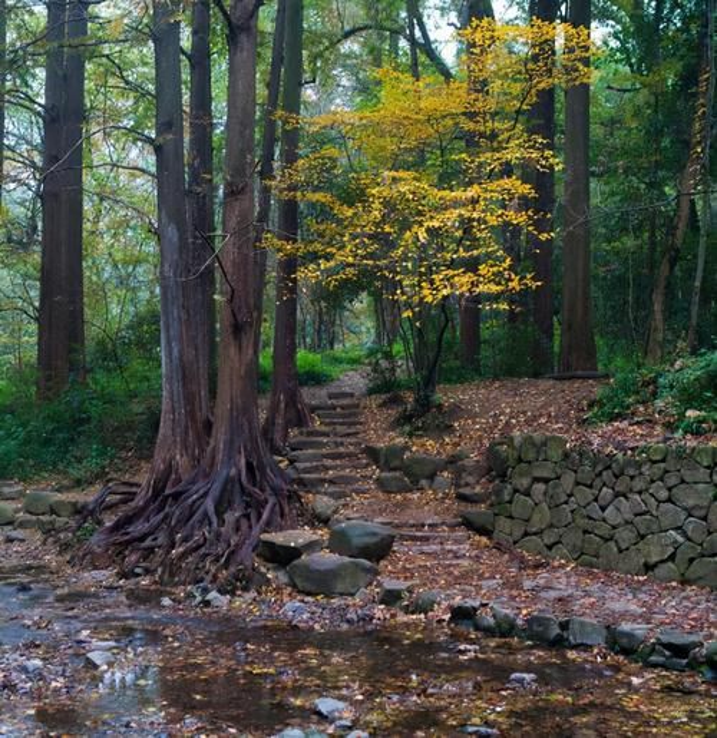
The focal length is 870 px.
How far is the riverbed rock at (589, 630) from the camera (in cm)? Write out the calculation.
Edges: (567, 632), (607, 632)
Physical span ~ 32.0 cm
Span in the image = 607 - 567 = 40 px
Distance = focal length * physical span / span in the image = 870 * 32.0 / 40 = 696.0 cm
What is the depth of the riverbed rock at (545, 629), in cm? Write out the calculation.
Edges: (523, 631), (562, 631)
Physical span ~ 31.6 cm
Span in the image = 562 - 523 = 39 px
Distance = focal length * physical span / span in the image = 870 * 31.6 / 39 = 704.9 cm
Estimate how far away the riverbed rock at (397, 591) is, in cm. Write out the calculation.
Edges: (379, 592), (410, 592)
Physical span ~ 30.4 cm
Span in the image = 410 - 379 = 31 px
Distance = focal length * physical span / span in the image = 870 * 30.4 / 31 = 853.2 cm
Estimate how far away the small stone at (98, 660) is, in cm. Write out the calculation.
Edges: (85, 658), (113, 658)
Physical span ~ 21.1 cm
Span in the image = 113 - 85 = 28 px
Distance = focal length * physical span / span in the image = 870 * 21.1 / 28 = 655.6 cm
